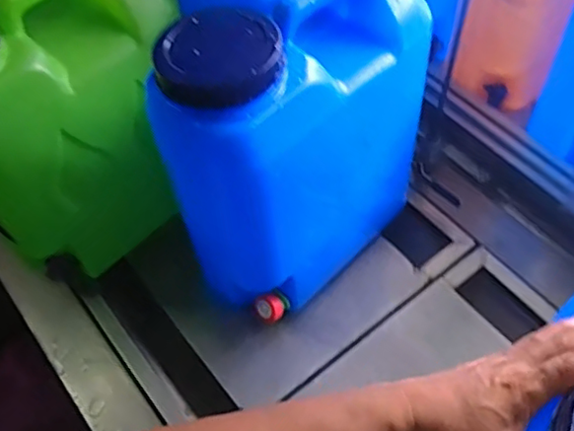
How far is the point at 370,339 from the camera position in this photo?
0.870 metres

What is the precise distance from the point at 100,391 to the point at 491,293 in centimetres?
59.6

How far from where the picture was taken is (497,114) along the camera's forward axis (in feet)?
3.527

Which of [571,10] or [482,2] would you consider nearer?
[571,10]

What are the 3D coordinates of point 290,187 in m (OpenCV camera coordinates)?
(0.004, -0.029, 0.631)

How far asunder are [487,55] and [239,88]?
663 mm

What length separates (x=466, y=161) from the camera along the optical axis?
1.068m

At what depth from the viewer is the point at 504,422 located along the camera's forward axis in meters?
0.390

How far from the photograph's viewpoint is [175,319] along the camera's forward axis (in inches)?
36.21

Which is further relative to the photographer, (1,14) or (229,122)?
(1,14)

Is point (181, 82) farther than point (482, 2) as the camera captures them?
No

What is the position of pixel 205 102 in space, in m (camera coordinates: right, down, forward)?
(-0.072, -0.101, 0.548)

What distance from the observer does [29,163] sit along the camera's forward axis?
72.6 centimetres

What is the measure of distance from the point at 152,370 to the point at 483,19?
2.530 ft

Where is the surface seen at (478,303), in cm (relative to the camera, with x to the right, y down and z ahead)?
(29.4, 13.4, 90.0)

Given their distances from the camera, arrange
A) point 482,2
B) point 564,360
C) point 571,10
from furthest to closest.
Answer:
point 482,2 → point 571,10 → point 564,360

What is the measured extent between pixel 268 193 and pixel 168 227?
388 millimetres

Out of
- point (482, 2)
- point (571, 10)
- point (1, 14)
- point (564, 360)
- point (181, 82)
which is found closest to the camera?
point (564, 360)

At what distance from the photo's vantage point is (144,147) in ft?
2.790

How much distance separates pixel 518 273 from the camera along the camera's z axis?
921mm

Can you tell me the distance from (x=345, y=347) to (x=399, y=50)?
42.2 cm

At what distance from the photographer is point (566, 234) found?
92.4 cm

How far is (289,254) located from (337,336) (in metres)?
0.211
